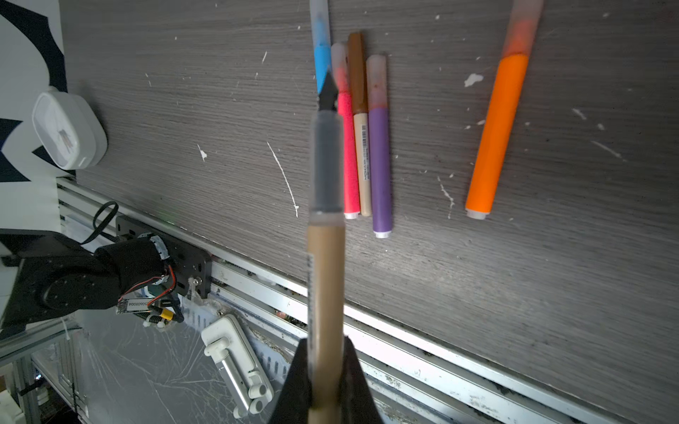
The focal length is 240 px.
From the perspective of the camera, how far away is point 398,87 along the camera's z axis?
187mm

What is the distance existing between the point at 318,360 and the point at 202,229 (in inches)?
11.33

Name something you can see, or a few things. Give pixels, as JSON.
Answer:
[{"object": "uncapped pen", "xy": [325, 275]}]

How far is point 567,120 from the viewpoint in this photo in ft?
0.494

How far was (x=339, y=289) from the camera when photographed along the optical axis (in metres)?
0.068

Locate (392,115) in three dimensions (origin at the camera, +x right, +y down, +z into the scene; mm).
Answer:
(54, -75, 192)

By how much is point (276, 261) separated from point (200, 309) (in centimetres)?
14.9

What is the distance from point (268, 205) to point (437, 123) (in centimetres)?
17.5

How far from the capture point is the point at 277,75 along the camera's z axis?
0.755 ft

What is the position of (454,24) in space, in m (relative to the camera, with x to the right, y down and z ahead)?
(0.091, -0.125, 0.167)

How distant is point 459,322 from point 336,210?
7.40 inches

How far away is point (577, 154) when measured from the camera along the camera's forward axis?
0.151m

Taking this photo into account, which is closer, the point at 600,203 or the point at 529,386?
the point at 600,203

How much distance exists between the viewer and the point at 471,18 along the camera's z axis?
16.2 centimetres

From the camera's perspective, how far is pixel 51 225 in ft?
1.540

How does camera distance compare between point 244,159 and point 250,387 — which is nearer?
point 244,159

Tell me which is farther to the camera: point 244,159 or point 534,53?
point 244,159

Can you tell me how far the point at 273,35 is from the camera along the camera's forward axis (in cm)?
22.5
